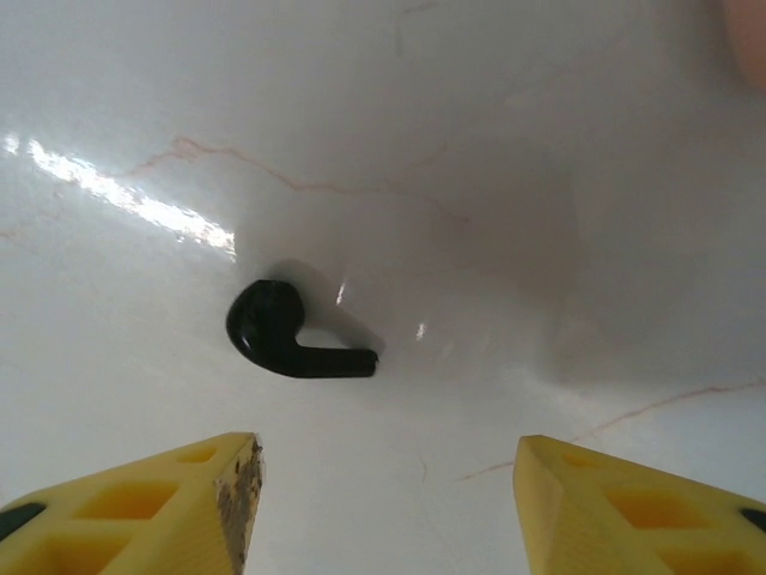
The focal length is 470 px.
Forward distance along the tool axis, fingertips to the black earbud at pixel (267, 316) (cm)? 1.1
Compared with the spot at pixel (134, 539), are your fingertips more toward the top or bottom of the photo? top
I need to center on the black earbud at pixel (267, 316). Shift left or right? left
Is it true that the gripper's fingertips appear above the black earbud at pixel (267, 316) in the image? no
